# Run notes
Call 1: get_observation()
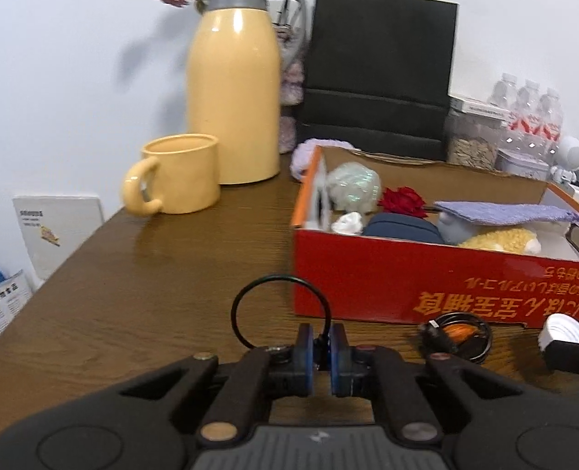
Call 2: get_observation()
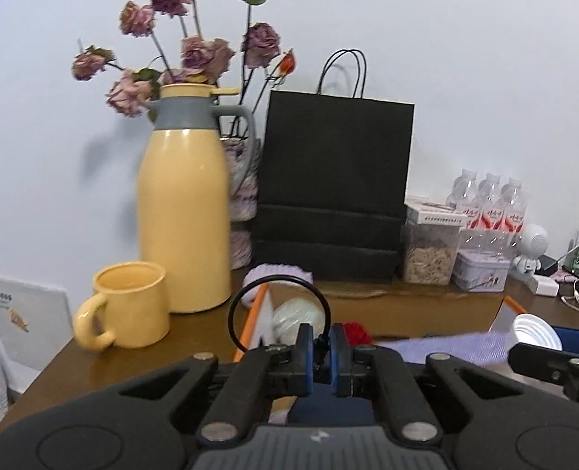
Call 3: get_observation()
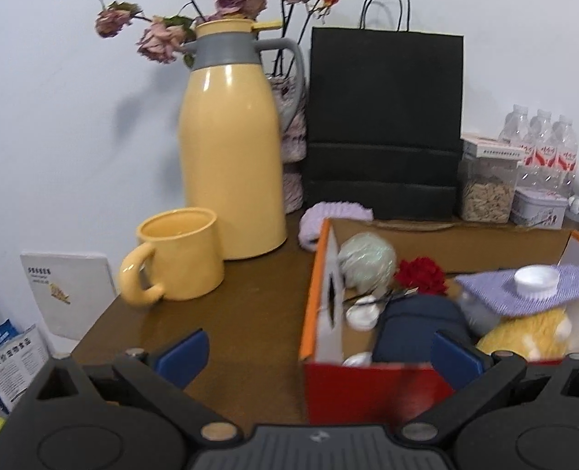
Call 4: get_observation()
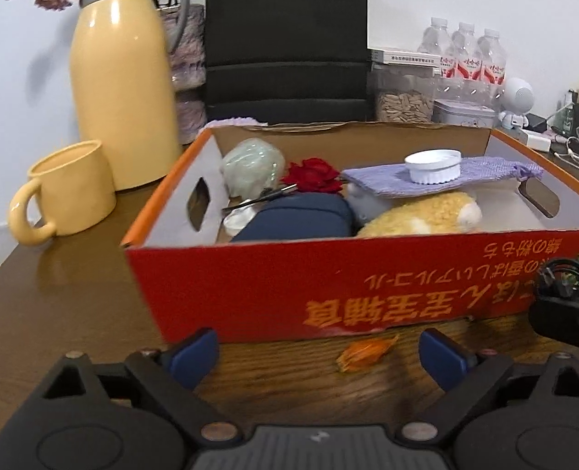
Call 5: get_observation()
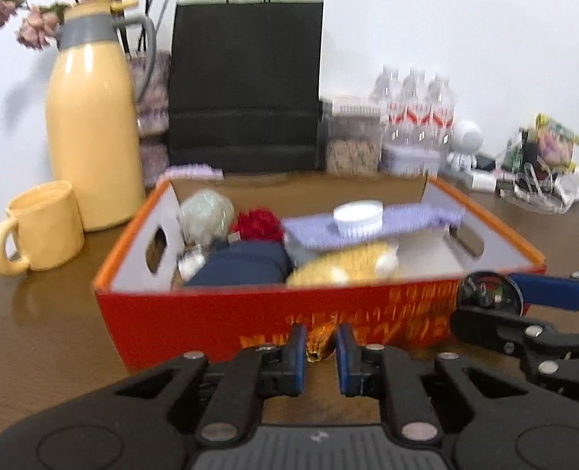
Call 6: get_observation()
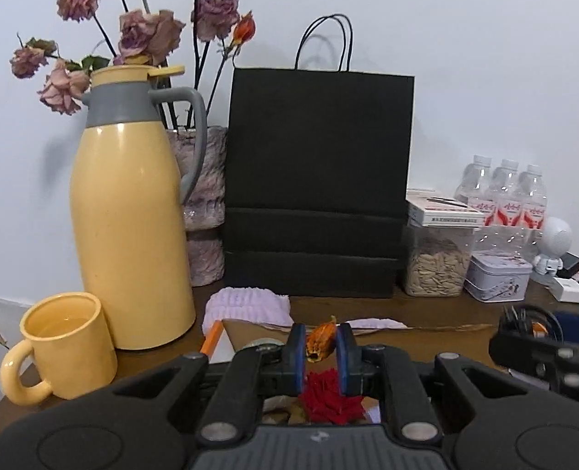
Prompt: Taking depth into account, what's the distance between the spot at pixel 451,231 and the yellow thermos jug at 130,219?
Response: 0.410 m

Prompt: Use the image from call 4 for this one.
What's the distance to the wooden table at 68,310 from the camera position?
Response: 0.219 m

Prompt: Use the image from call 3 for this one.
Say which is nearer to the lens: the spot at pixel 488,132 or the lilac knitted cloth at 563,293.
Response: the lilac knitted cloth at 563,293

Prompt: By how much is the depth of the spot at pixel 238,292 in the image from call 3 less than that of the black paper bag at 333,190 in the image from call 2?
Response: 0.199 m

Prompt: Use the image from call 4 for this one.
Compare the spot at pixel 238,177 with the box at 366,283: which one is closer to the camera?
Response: the box at 366,283

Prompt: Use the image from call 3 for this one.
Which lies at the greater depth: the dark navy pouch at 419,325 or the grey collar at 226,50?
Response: the grey collar

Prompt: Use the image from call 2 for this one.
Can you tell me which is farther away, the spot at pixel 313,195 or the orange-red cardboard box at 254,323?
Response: the spot at pixel 313,195

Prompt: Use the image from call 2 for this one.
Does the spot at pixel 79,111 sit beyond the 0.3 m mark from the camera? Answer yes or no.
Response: yes

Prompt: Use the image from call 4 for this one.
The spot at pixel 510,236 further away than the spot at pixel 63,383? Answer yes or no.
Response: yes

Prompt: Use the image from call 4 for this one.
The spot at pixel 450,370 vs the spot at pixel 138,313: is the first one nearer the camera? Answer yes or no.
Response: yes

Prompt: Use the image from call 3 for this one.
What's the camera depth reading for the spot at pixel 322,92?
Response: 0.513 m

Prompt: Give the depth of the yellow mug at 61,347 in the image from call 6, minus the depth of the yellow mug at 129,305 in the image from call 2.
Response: -0.103 m

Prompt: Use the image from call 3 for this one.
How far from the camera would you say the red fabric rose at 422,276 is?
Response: 0.328 m

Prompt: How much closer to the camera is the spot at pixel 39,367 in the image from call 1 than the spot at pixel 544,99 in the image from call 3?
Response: 0.347 m

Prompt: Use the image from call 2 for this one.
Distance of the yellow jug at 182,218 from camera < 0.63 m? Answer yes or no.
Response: yes

